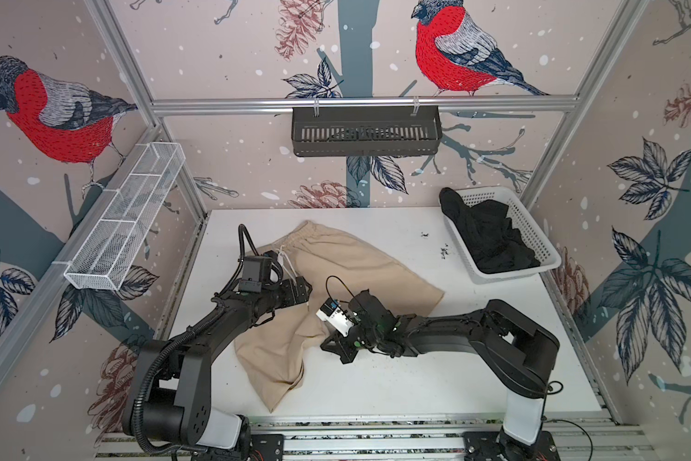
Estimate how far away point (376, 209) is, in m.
1.26
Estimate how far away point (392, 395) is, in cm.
83.6
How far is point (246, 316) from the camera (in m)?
0.63
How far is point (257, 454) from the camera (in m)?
0.74
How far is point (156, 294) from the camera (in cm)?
99.3
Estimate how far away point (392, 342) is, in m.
0.69
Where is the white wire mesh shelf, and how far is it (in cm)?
(137, 188), 85.9 cm
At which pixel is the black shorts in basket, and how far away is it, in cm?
(486, 228), 110.0 cm
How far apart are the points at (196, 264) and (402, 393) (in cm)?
73.6
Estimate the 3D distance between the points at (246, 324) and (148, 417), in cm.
21.4
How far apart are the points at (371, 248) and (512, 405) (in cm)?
62.3
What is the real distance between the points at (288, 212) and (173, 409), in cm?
87.0
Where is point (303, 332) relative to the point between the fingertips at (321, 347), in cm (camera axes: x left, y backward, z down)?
5.0, -1.8, -3.3
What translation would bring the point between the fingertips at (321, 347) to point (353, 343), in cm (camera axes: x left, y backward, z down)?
-7.9, 8.2, -3.6
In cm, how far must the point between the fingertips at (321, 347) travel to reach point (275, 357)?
12.2
